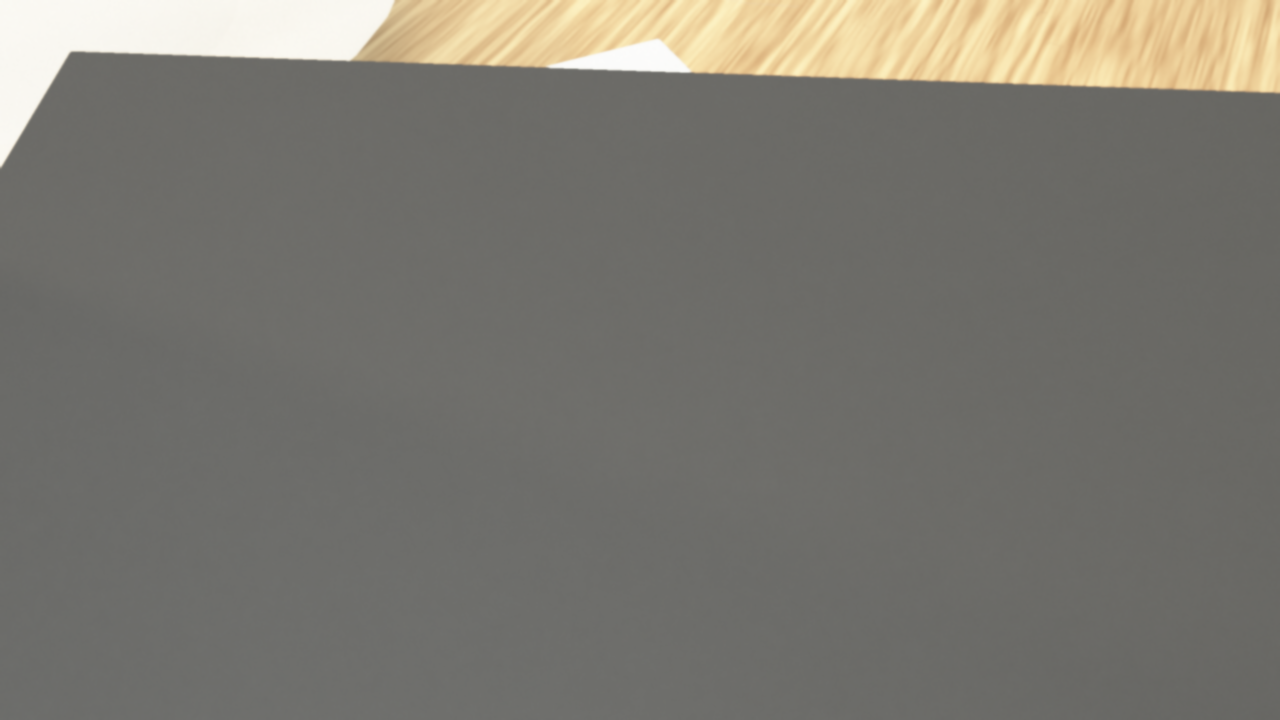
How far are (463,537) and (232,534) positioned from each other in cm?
2.1

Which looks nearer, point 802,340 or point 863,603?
point 863,603

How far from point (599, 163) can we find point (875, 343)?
1.73 inches

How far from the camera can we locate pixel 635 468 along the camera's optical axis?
4.98 inches

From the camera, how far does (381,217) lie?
15.3 cm

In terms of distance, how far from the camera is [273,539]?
4.68 inches

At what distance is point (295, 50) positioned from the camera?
313 mm

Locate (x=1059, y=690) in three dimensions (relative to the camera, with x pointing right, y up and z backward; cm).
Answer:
(3.6, -2.8, -11.1)

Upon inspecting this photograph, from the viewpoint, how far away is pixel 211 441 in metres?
0.127

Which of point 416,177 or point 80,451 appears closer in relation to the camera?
point 80,451

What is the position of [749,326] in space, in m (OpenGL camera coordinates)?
(0.012, 0.004, -0.142)

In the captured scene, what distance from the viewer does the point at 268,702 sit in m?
0.107

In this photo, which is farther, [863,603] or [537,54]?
[537,54]

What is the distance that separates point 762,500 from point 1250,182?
0.085 meters

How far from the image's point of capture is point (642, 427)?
0.428 feet

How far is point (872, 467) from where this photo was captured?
12.8cm

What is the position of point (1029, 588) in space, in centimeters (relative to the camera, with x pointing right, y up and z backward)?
(3.6, -2.1, -11.8)

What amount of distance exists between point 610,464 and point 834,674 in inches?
1.19

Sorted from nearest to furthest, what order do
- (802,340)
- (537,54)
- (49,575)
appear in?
(49,575) → (802,340) → (537,54)

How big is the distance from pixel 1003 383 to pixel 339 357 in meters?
0.070

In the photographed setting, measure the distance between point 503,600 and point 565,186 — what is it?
6.1 cm

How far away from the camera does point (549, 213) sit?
15.5 cm

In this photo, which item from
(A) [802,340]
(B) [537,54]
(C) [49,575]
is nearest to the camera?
(C) [49,575]
